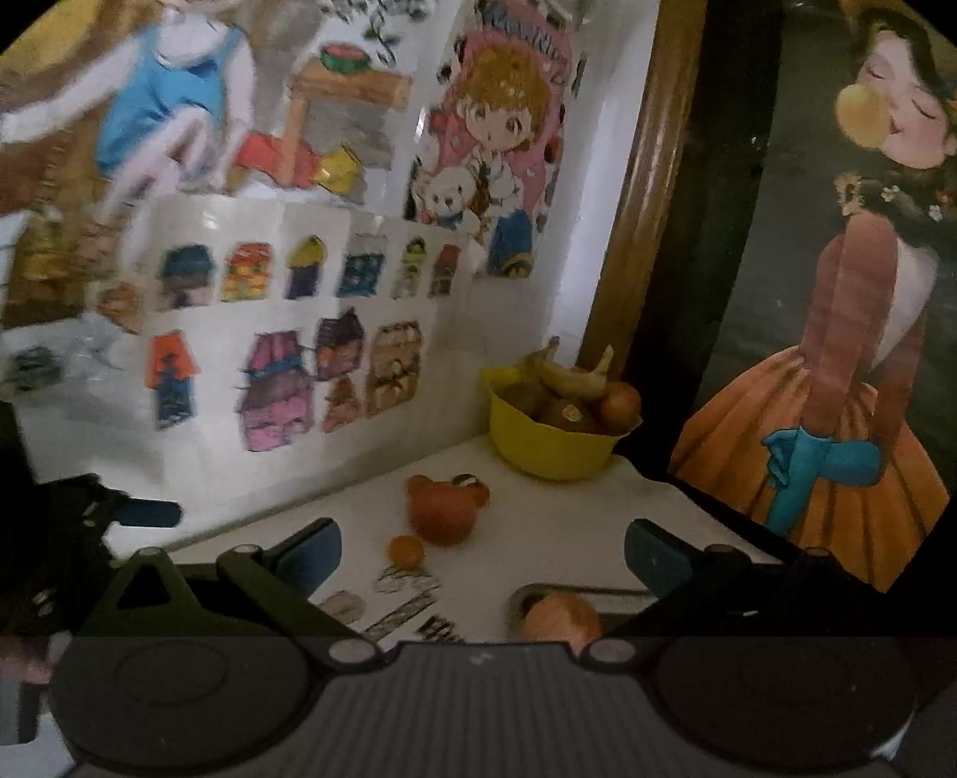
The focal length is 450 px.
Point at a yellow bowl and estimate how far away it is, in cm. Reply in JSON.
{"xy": [539, 449], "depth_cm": 53.6}
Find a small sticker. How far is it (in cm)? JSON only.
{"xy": [171, 371], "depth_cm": 27.8}
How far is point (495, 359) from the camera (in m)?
0.629
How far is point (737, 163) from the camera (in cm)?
61.4
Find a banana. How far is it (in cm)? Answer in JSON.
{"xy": [586, 387], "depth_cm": 52.9}
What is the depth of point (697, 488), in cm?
81.8
